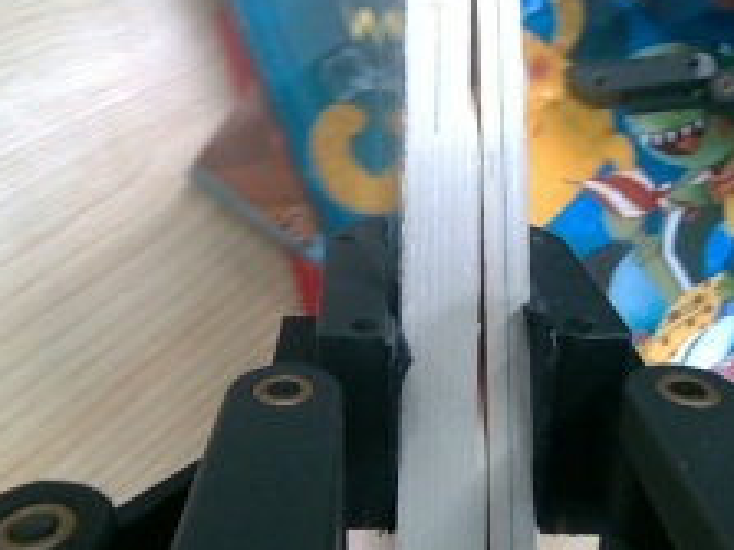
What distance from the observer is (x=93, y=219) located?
0.218 m

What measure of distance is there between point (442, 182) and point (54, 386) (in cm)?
16.3

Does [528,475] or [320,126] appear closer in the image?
[528,475]

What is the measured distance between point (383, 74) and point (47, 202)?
0.358 feet

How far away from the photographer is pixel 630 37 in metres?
0.261

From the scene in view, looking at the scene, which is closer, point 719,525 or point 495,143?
point 719,525

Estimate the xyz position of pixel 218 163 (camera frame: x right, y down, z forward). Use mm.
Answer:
(-44, -33, 211)

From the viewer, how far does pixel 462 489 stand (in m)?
0.084

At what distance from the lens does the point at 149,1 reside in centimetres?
22.8

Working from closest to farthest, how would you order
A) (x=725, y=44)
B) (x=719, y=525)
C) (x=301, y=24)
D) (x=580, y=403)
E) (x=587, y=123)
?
(x=719, y=525) → (x=580, y=403) → (x=301, y=24) → (x=587, y=123) → (x=725, y=44)

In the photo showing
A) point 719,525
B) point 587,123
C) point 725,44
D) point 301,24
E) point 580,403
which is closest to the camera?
point 719,525

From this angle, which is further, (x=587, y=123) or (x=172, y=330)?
(x=587, y=123)

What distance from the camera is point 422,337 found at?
8.7 cm

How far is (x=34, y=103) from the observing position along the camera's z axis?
21.4 cm

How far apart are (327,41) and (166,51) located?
5.3cm

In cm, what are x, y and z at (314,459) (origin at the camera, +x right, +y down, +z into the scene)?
(-0.5, 1.6, 6.4)

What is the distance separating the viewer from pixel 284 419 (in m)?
0.069

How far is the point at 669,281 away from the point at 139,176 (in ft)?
0.620

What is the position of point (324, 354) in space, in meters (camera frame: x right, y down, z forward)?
(-0.005, 0.009, 0.081)

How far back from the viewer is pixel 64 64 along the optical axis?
21.7cm

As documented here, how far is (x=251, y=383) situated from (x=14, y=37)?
18.5cm

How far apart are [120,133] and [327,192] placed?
0.068 metres

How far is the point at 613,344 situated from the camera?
7.9 centimetres
